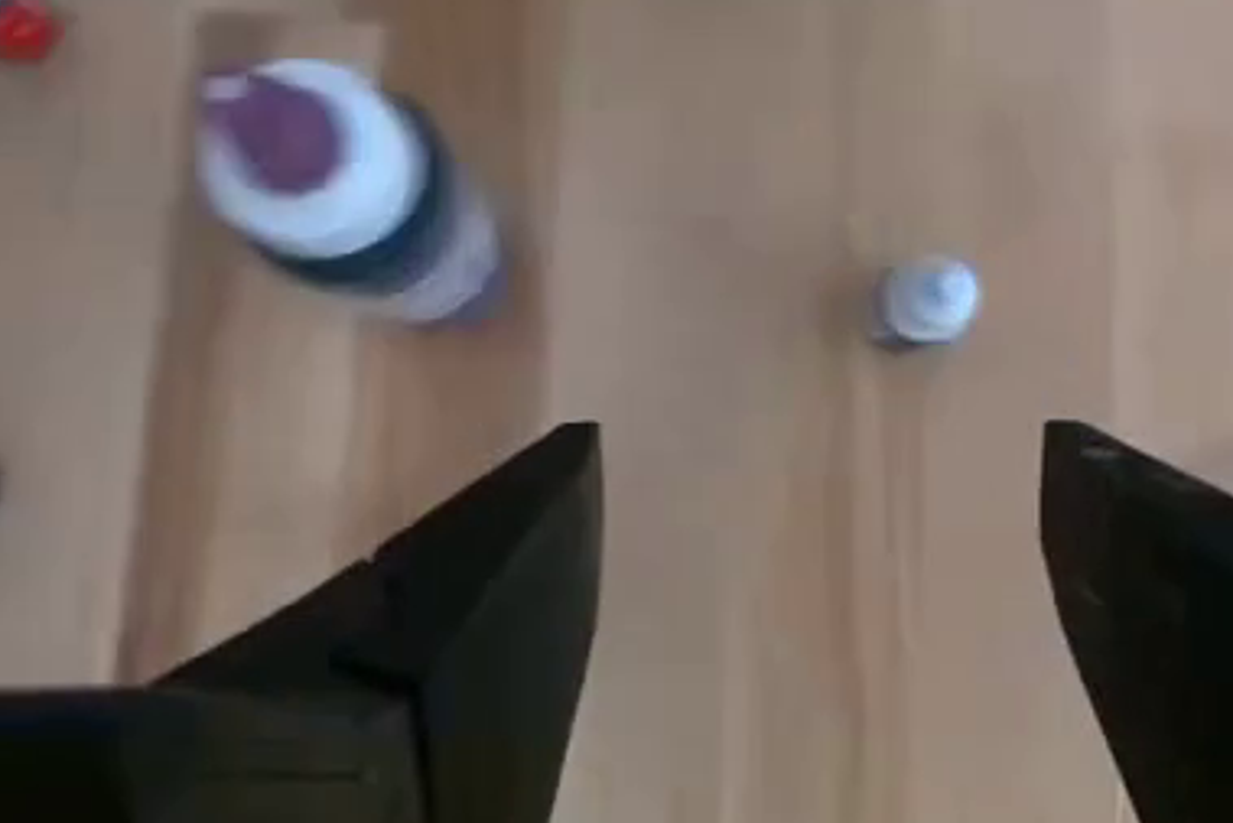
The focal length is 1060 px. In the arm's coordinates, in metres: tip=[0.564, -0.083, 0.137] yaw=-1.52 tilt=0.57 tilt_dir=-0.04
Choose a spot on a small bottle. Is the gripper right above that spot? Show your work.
Small bottle: at (336, 183)
Where the gripper would land: (743, 487)
Offset right in the image ≈ -0.064 m
Offset up in the image ≈ 0.039 m
Image right, in the arm's axes = (cos(yaw), sin(yaw)) = (cos(-1.52), sin(-1.52)) = (0.051, -0.999)
Image up, in the arm's axes = (-sin(yaw), cos(yaw)) = (0.999, 0.051)
Move = offset right * image right + offset up * image up = -0.064 * (0.051, -0.999) + 0.039 * (0.999, 0.051) = (0.036, 0.066) m
Target = tip + move = (0.564, -0.083) + (0.036, 0.066) = (0.600, -0.017) m
Distance to move = sqrt(0.036^2 + 0.066^2) = 0.075 m
Lined up (within 0.02 m)? 0.075 >= 0.02, so no
